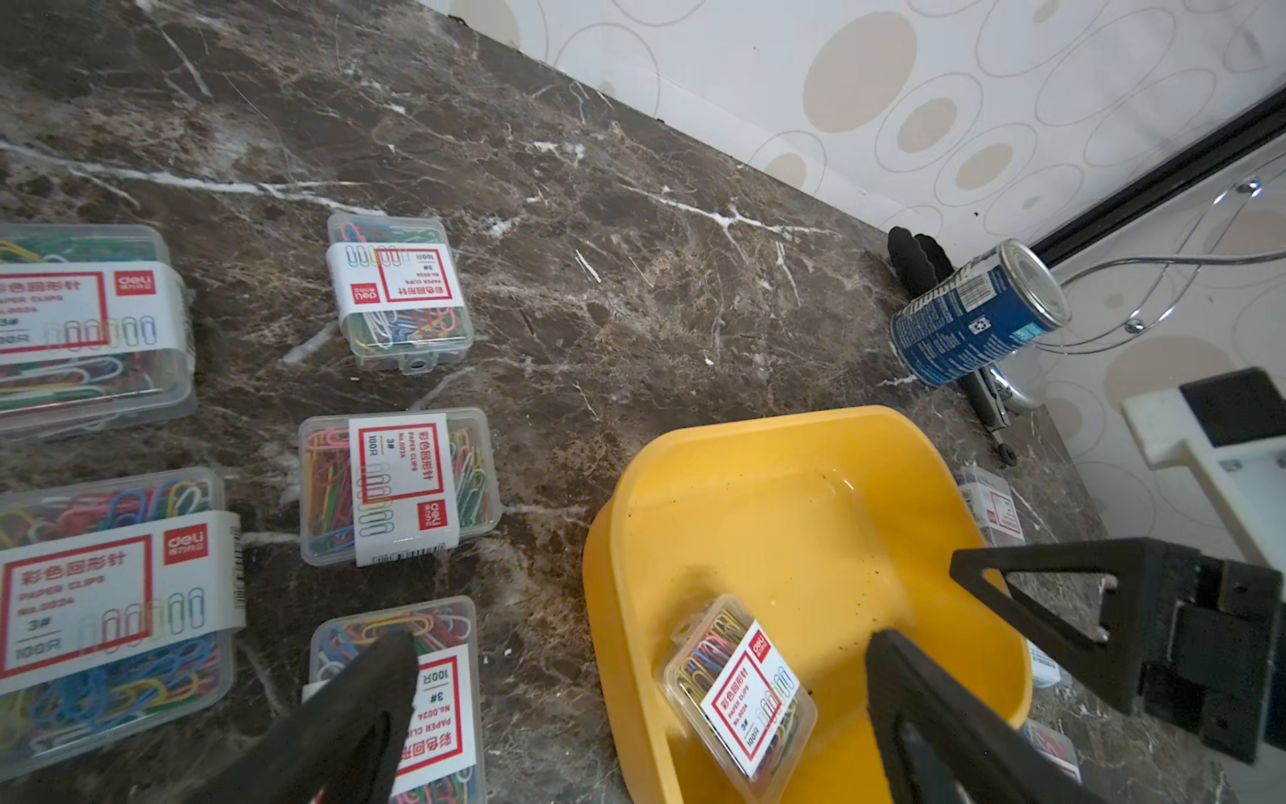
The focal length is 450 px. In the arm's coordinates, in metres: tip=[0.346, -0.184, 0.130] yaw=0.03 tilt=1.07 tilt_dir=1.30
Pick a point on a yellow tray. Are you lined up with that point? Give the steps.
Yellow tray: at (810, 512)
Going straight down, the gripper lands at: (500, 668)
Gap right in the picture ≈ 0.190 m
Gap up in the picture ≈ 0.086 m
Picture right, in the arm's axes = (cos(yaw), sin(yaw)) = (cos(0.03), sin(0.03)) = (1.000, 0.030)
Picture up, in the arm's axes = (-sin(yaw), cos(yaw)) = (-0.030, 1.000)
Move = gap right · picture right + gap up · picture up = 0.190 · (1.000, 0.030) + 0.086 · (-0.030, 1.000) = (0.187, 0.092) m
Target = tip + move = (0.346, -0.184) + (0.187, 0.092) = (0.533, -0.092) m
Distance to move = √(0.187² + 0.092²) = 0.208 m
Lined up (within 0.02 m)? 0.208 ≥ 0.02, so no
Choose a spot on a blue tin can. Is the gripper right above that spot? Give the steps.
Blue tin can: at (998, 305)
Going straight down, the gripper lands at: (500, 668)
Gap right in the picture ≈ 0.358 m
Gap up in the picture ≈ 0.252 m
Picture right, in the arm's axes = (cos(yaw), sin(yaw)) = (cos(0.03), sin(0.03)) = (1.000, 0.030)
Picture up, in the arm's axes = (-sin(yaw), cos(yaw)) = (-0.030, 1.000)
Move = gap right · picture right + gap up · picture up = 0.358 · (1.000, 0.030) + 0.252 · (-0.030, 1.000) = (0.350, 0.263) m
Target = tip + move = (0.346, -0.184) + (0.350, 0.263) = (0.696, 0.079) m
Distance to move = √(0.350² + 0.263²) = 0.438 m
Lined up (within 0.02 m)? 0.438 ≥ 0.02, so no
